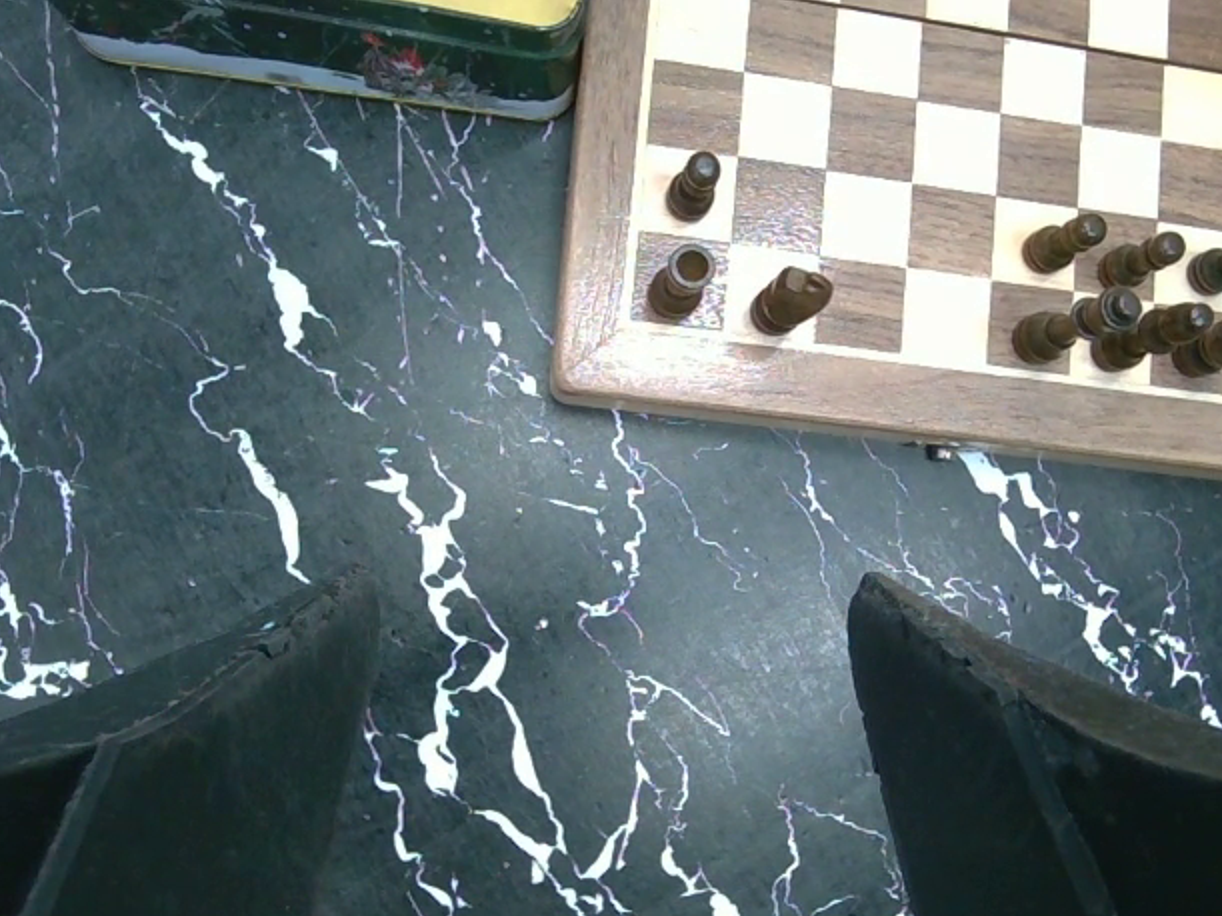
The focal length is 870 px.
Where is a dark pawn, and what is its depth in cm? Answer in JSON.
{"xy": [1067, 239], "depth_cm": 28.1}
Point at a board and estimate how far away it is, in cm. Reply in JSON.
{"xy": [913, 137], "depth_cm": 29.4}
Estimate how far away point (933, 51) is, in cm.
29.7
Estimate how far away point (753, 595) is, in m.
0.303
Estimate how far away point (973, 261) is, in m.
0.294
